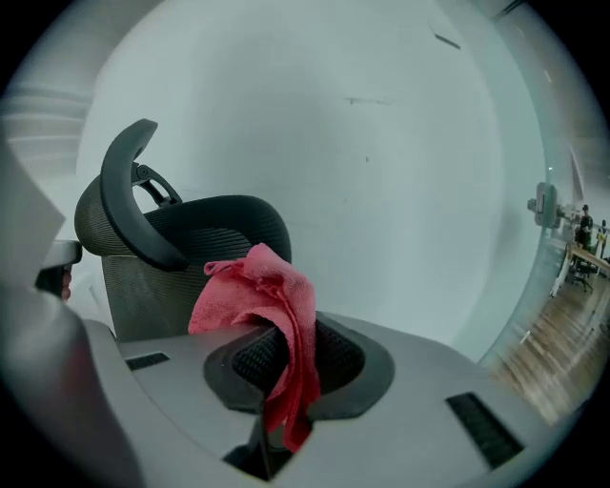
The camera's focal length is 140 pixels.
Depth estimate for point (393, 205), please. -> Around 18.9cm.
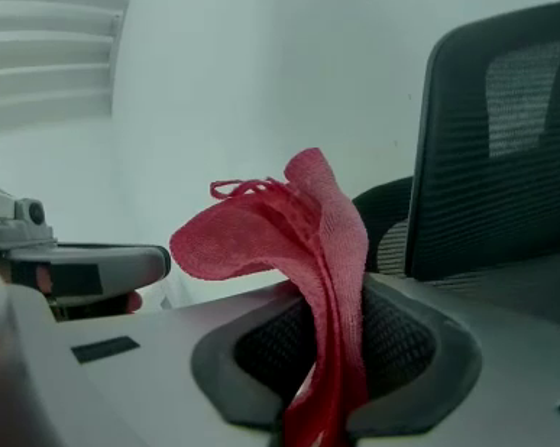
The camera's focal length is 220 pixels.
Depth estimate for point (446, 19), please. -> Around 12.0cm.
